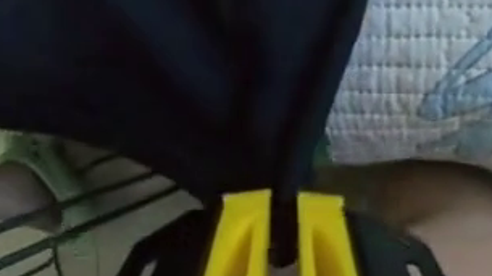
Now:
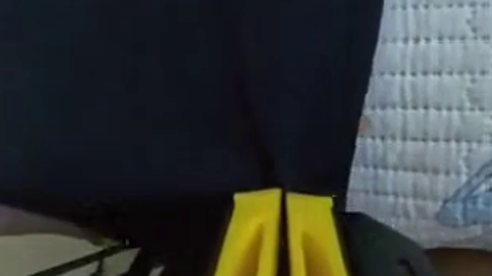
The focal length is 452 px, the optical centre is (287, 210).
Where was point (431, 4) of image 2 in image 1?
out of view
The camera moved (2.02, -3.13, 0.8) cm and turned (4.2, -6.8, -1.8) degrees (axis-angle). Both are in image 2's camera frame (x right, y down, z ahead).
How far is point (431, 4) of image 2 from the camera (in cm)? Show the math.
Same point in image 1: out of view, so can't triangulate
Depth by eye: about 15.0 cm
